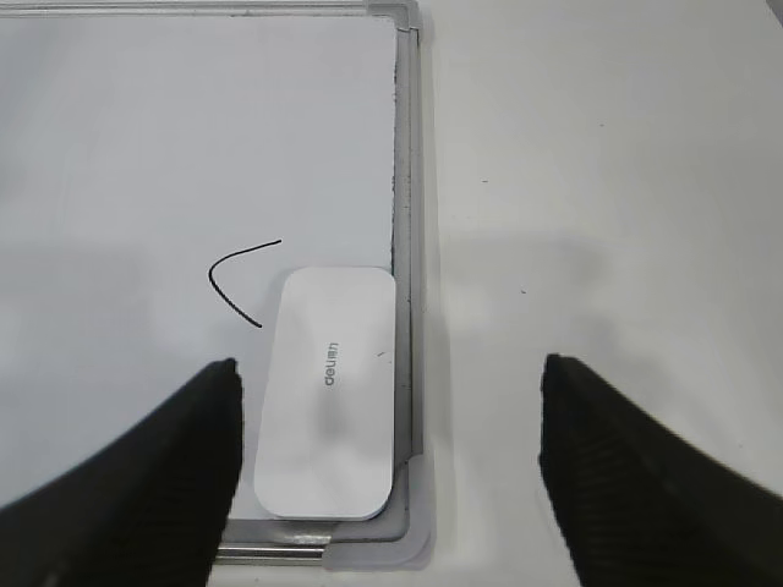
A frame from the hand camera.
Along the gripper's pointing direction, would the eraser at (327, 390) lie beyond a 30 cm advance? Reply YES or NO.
NO
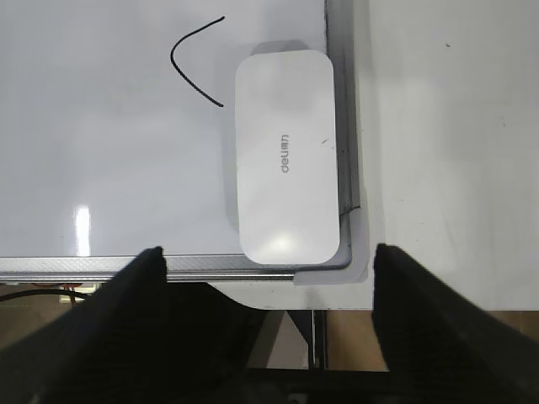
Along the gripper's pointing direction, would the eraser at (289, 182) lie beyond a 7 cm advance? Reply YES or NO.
YES
